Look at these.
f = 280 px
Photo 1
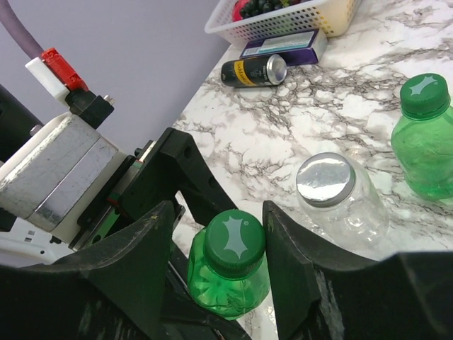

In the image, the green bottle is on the right.
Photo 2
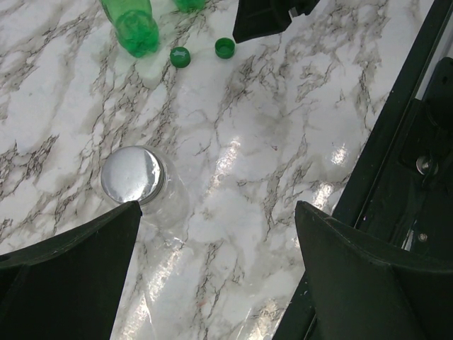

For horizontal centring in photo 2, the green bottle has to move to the right.
